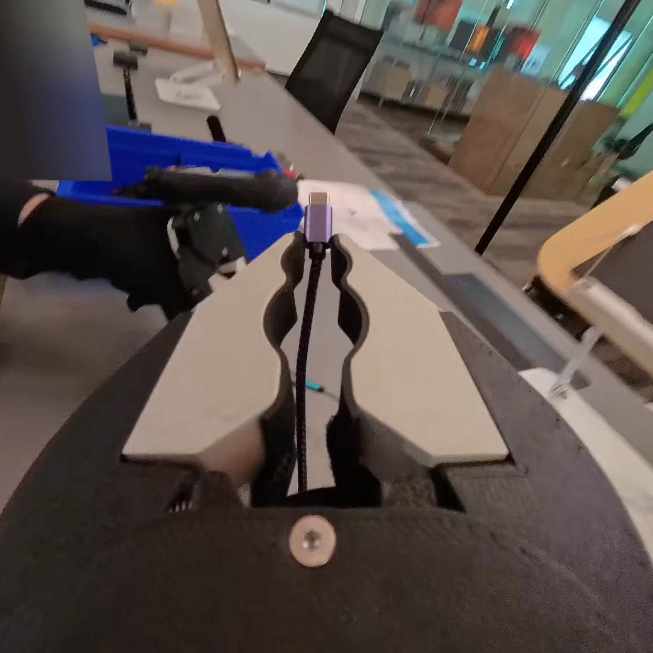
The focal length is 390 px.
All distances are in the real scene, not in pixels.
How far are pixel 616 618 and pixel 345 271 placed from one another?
0.271 ft

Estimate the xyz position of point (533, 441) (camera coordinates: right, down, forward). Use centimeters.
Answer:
(3.5, 1.9, 7.0)

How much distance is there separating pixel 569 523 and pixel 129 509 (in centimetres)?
6.3

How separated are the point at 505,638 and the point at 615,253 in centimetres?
45.4

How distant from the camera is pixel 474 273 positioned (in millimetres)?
719

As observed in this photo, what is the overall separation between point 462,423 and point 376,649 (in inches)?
1.44

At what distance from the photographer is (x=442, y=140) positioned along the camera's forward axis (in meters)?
3.990

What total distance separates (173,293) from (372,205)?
23.00 inches

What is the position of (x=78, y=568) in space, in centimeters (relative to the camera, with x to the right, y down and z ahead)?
(-3.0, 2.8, 5.1)

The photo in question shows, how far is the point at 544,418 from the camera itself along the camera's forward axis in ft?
0.243

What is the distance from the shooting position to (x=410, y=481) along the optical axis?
0.064m

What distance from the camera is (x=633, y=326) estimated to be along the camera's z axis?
34.3cm

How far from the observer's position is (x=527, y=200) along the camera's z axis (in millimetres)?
3579

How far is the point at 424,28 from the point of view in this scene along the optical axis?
4440mm

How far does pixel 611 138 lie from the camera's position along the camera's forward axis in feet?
13.214

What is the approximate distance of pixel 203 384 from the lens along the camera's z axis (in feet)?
0.253

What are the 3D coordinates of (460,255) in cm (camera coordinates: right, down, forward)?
(26.4, -14.9, 75.9)
